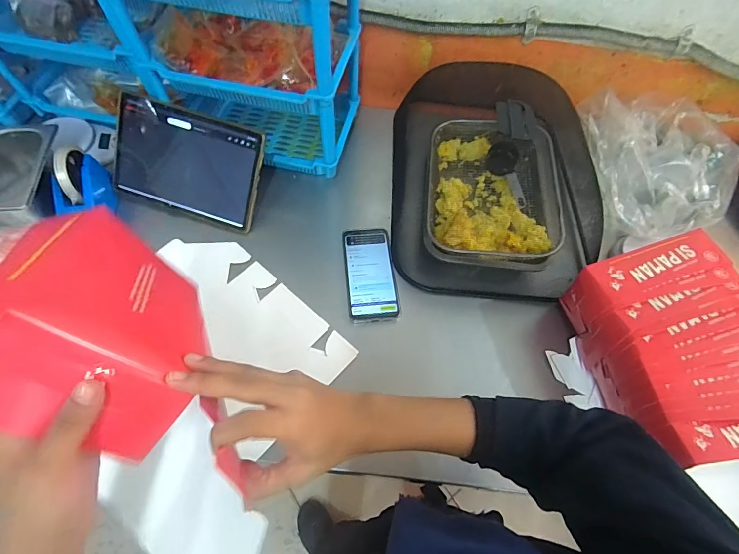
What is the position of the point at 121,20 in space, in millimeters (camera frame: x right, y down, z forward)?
(-337, -349, 517)

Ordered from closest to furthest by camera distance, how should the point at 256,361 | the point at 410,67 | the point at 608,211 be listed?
1. the point at 256,361
2. the point at 608,211
3. the point at 410,67

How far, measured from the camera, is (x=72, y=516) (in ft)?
0.746

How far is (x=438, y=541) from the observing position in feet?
0.943

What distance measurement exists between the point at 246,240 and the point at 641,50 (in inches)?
30.56

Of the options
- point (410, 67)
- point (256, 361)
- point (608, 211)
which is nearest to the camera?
point (256, 361)

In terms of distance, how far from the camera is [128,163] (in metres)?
0.671

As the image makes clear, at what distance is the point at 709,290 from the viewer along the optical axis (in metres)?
0.464

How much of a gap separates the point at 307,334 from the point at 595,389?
1.384 feet

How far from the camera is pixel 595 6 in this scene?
654 mm

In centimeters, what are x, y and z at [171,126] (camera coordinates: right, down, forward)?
(-32.9, -24.9, 63.1)

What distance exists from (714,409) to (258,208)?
27.25 inches

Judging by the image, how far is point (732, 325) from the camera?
446 millimetres

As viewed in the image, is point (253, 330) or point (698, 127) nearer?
point (253, 330)

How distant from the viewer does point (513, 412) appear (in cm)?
32.4

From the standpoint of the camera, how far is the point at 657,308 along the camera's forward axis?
1.519ft

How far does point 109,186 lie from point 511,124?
68.3 cm

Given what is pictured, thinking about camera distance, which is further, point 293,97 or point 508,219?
point 508,219

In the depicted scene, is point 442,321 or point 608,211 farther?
point 608,211

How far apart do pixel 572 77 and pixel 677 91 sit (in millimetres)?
192

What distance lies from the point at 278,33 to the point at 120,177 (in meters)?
0.375

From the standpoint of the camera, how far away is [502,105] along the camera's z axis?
597 mm

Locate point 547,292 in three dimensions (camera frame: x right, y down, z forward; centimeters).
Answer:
(28.4, 2.5, 61.0)
